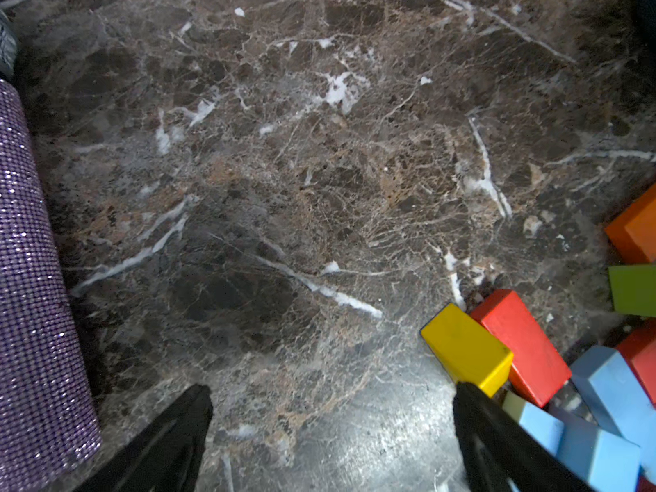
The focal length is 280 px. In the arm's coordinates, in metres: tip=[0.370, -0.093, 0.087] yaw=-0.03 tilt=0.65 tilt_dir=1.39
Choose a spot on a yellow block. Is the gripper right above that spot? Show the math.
Yellow block: at (475, 357)
Spot straight below the gripper: (314, 351)
Gap right in the picture ≈ 0.088 m
Gap up in the picture ≈ -0.001 m
Picture right, in the arm's axes = (cos(yaw), sin(yaw)) = (cos(-0.03), sin(-0.03)) = (1.000, -0.030)
Picture up, in the arm's axes = (-sin(yaw), cos(yaw)) = (0.030, 1.000)
Move = gap right × picture right + gap up × picture up = 0.088 × (1.000, -0.030) + (-0.001) × (0.030, 1.000) = (0.088, -0.004) m
Goal = tip + move = (0.370, -0.093) + (0.088, -0.004) = (0.458, -0.097) m
Length of the move = √(0.088² + (-0.004)²) = 0.088 m
Lined up (within 0.02 m)? 0.088 ≥ 0.02, so no
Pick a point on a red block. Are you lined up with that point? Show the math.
Red block: at (540, 373)
Spot straight below the gripper: (314, 351)
Gap right in the picture ≈ 0.134 m
Gap up in the picture ≈ -0.012 m
Picture right, in the arm's axes = (cos(yaw), sin(yaw)) = (cos(-0.03), sin(-0.03)) = (1.000, -0.030)
Picture up, in the arm's axes = (-sin(yaw), cos(yaw)) = (0.030, 1.000)
Move = gap right × picture right + gap up × picture up = 0.134 × (1.000, -0.030) + (-0.012) × (0.030, 1.000) = (0.134, -0.016) m
Goal = tip + move = (0.370, -0.093) + (0.134, -0.016) = (0.504, -0.109) m
Length of the move = √(0.134² + (-0.016)²) = 0.135 m
Lined up (within 0.02 m)? 0.135 ≥ 0.02, so no
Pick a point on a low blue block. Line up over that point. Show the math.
Low blue block: at (606, 383)
Spot straight below the gripper: (314, 351)
Gap right in the picture ≈ 0.179 m
Gap up in the picture ≈ -0.019 m
Picture right, in the arm's axes = (cos(yaw), sin(yaw)) = (cos(-0.03), sin(-0.03)) = (1.000, -0.030)
Picture up, in the arm's axes = (-sin(yaw), cos(yaw)) = (0.030, 1.000)
Move = gap right × picture right + gap up × picture up = 0.179 × (1.000, -0.030) + (-0.019) × (0.030, 1.000) = (0.178, -0.024) m
Goal = tip + move = (0.370, -0.093) + (0.178, -0.024) = (0.548, -0.117) m
Length of the move = √(0.178² + (-0.024)²) = 0.180 m
Already lined up (within 0.02 m)? 0.180 ≥ 0.02, so no
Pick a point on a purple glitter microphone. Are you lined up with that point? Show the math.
Purple glitter microphone: at (5, 304)
Spot straight below the gripper: (314, 351)
Gap right in the picture ≈ -0.136 m
Gap up in the picture ≈ 0.028 m
Picture right, in the arm's axes = (cos(yaw), sin(yaw)) = (cos(-0.03), sin(-0.03)) = (1.000, -0.030)
Picture up, in the arm's axes = (-sin(yaw), cos(yaw)) = (0.030, 1.000)
Move = gap right × picture right + gap up × picture up = -0.136 × (1.000, -0.030) + 0.028 × (0.030, 1.000) = (-0.135, 0.032) m
Goal = tip + move = (0.370, -0.093) + (-0.135, 0.032) = (0.235, -0.061) m
Length of the move = √((-0.135)² + 0.032²) = 0.139 m
Lined up (within 0.02 m)? 0.139 ≥ 0.02, so no
